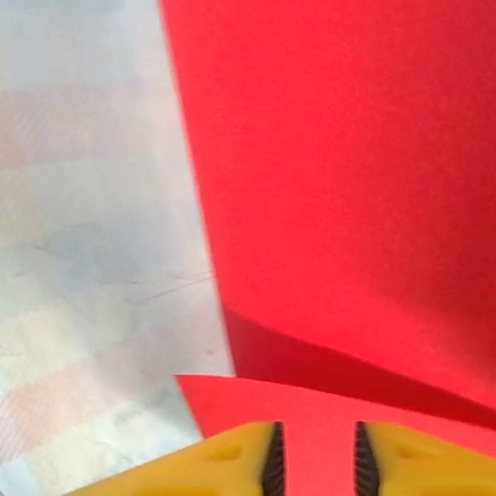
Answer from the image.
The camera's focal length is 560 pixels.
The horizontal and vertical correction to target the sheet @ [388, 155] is 1 cm to the right and 4 cm up.
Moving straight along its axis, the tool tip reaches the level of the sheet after 4 cm.
